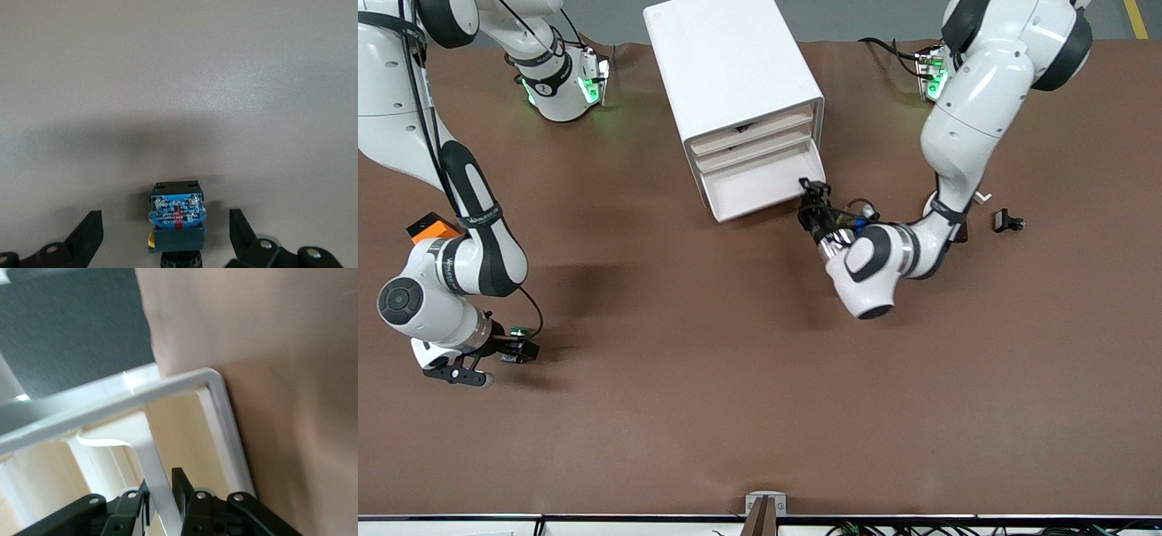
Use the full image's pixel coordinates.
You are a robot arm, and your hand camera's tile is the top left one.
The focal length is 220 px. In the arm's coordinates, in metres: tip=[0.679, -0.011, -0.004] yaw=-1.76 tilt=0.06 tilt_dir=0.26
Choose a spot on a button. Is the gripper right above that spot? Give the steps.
Button: at (176, 215)
Going straight down, the gripper lands at: (165, 213)
Offset right in the image ~ 0.009 m
Offset up in the image ~ 0.010 m
Image right, in the arm's axes = (cos(yaw), sin(yaw)) = (cos(-1.76), sin(-1.76)) = (-0.188, -0.982)
Image up, in the arm's axes = (-sin(yaw), cos(yaw)) = (0.982, -0.188)
Move = offset right * image right + offset up * image up = 0.009 * (-0.188, -0.982) + 0.010 * (0.982, -0.188) = (0.008, -0.011) m
Target = tip + move = (0.679, -0.011) + (0.008, -0.011) = (0.687, -0.022) m
Distance to move = sqrt(0.008**2 + (-0.011)**2) = 0.014 m
Lined up (within 0.02 m)? 0.014 < 0.02, so yes
